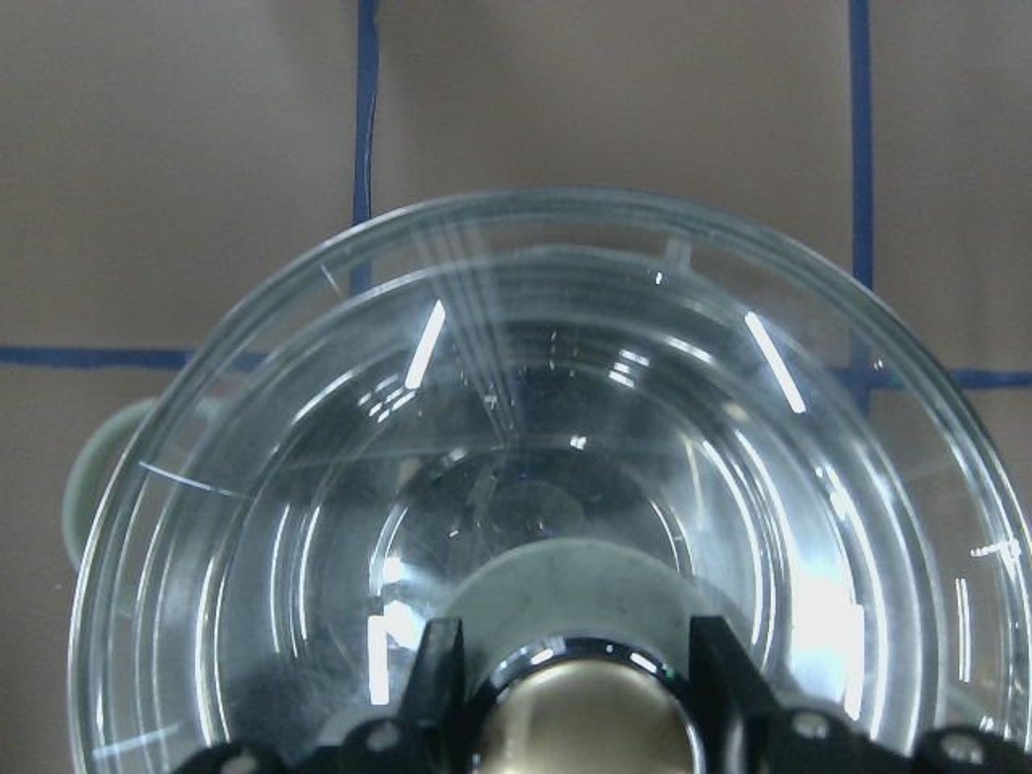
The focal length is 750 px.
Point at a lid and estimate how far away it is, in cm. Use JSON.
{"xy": [636, 371], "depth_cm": 27.0}
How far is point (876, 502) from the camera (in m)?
0.238
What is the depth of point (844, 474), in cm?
24.4
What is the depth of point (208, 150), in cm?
35.9
